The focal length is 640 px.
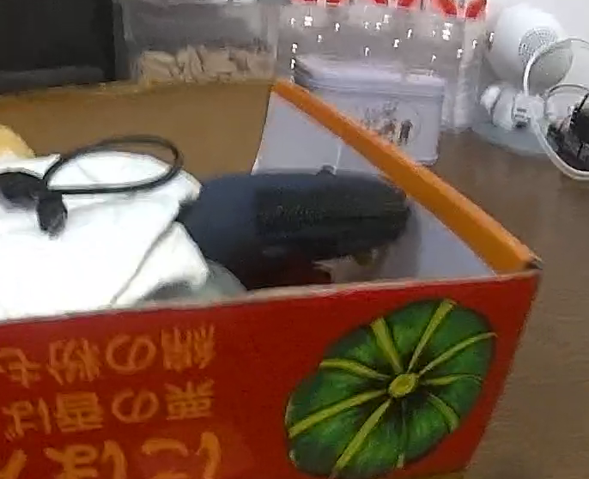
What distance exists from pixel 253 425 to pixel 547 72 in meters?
0.49

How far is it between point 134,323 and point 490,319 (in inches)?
3.47

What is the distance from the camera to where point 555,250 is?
35.7cm

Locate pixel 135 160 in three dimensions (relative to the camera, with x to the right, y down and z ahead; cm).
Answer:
(-4.9, -2.5, 19.5)

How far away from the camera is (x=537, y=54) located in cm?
50.7

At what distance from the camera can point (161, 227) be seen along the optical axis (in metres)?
0.16

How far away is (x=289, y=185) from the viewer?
17.8 cm

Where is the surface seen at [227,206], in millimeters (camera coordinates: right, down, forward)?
(-18, -9, 174)

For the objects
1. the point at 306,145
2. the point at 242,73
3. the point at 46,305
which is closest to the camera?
the point at 46,305

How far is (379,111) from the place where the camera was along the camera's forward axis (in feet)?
1.47

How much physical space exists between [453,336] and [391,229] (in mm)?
54

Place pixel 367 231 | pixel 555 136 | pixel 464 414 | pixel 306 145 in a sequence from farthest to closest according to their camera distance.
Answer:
pixel 555 136 > pixel 306 145 > pixel 367 231 > pixel 464 414

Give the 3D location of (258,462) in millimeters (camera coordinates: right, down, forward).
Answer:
(-8, 55, 153)

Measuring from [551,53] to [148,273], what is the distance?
48.6 cm

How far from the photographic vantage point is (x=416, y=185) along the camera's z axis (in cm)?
21.3

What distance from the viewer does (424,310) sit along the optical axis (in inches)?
5.76

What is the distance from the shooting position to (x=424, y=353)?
15.3 centimetres

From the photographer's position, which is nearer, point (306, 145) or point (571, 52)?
point (306, 145)

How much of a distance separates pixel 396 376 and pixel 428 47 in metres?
0.43

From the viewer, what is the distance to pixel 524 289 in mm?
157

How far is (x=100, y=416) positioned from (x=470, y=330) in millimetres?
91

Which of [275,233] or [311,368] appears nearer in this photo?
[311,368]

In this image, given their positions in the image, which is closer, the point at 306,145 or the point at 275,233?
the point at 275,233
